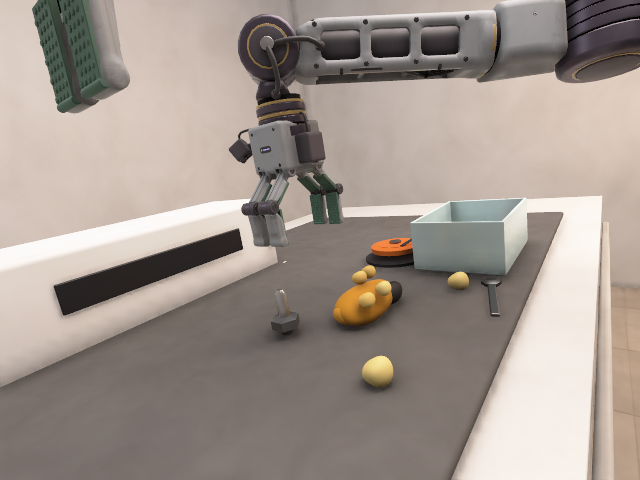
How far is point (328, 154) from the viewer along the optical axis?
3137 millimetres

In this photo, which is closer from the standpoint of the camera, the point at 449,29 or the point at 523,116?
the point at 449,29

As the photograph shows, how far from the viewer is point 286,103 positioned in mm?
437

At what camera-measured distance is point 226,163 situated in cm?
249.4

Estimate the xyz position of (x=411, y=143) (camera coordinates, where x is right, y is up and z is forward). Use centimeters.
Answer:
(67.6, 71.3, 267.0)

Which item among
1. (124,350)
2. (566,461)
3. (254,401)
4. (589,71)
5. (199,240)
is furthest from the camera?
(199,240)

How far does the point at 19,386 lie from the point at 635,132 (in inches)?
104.17

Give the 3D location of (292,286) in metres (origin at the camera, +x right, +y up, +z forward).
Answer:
(-0.055, -0.092, 0.718)

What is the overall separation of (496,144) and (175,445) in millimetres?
2505

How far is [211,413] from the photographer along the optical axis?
373 millimetres

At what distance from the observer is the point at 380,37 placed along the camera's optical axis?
0.432 meters

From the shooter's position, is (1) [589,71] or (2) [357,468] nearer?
(2) [357,468]

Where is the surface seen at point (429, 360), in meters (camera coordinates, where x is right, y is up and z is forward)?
(0.123, -0.135, 0.406)

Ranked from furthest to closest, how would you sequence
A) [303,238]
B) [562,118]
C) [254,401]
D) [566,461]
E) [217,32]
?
[217,32] → [562,118] → [303,238] → [254,401] → [566,461]

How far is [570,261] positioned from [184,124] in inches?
85.77

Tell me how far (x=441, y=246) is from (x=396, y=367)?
31.2cm

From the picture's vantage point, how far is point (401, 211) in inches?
56.41

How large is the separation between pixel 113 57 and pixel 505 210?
787mm

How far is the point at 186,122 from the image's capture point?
2251mm

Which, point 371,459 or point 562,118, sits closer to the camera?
point 371,459

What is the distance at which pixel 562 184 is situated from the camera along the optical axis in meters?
2.179

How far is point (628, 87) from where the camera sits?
6.213 feet

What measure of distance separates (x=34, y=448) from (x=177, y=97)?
2209mm
